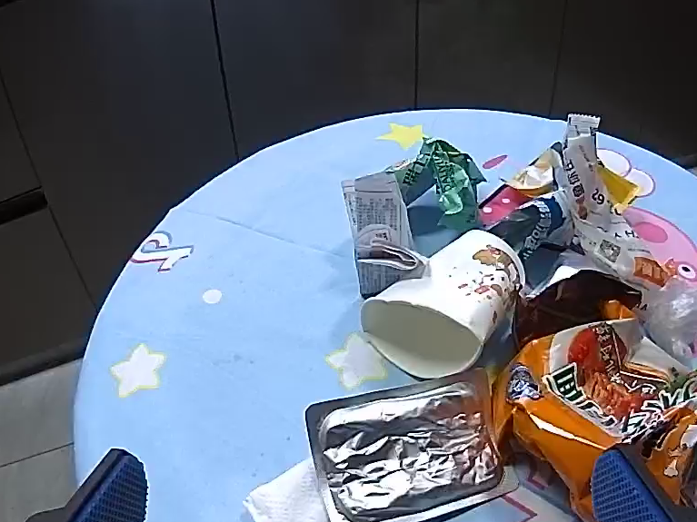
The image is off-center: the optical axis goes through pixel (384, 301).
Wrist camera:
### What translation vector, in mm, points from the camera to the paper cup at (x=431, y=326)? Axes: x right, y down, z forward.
(29, 12, 285)

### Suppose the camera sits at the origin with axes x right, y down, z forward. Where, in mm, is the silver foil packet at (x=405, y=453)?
(15, 72, 260)

